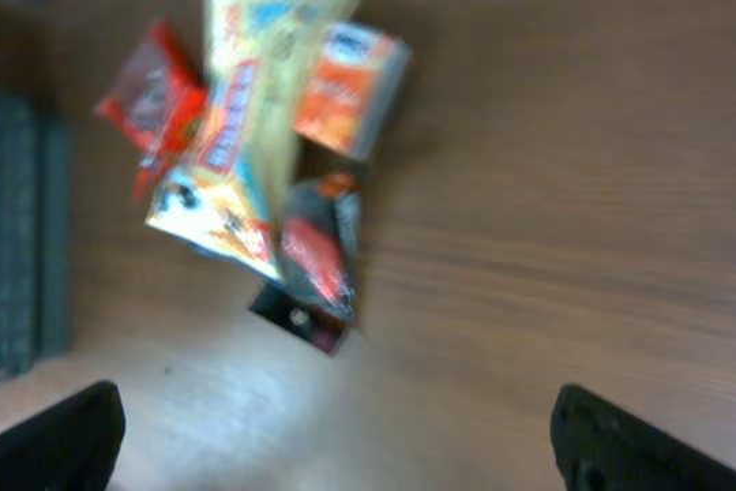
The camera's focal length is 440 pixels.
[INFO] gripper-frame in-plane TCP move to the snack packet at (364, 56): 1.6 cm to the right, then 6.4 cm up
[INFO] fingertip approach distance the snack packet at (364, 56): 22.1 cm
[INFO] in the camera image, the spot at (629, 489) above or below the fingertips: below
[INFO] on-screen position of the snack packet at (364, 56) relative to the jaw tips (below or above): above
